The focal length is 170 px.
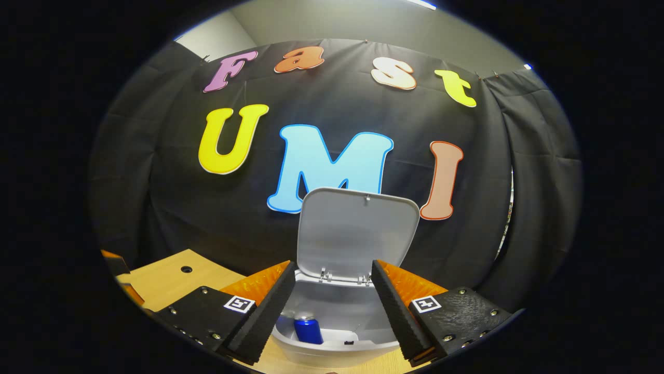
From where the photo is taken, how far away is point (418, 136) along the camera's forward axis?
1.501 feet

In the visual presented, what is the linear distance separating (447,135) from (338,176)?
42.9cm

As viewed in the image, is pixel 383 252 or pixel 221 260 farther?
pixel 221 260

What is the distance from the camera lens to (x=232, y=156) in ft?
1.57

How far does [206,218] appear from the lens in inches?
19.35

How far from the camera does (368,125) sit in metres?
0.47

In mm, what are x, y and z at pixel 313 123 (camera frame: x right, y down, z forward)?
(-58, -225, 475)

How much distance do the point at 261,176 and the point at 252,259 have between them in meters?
0.34

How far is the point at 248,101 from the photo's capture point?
0.49 m

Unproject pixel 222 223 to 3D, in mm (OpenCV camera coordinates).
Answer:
(-399, 147, 488)

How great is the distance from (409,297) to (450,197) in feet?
1.78

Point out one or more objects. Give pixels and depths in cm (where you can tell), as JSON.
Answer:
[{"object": "pop can", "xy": [308, 330]}, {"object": "garbage bin", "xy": [332, 353]}, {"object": "lid", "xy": [355, 234], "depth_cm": 23.8}]

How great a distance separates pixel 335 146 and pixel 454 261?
674 mm

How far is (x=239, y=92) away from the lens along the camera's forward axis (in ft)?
1.62

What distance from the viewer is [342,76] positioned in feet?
1.58

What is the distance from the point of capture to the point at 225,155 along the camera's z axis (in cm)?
48.0

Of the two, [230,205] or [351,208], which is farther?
[230,205]
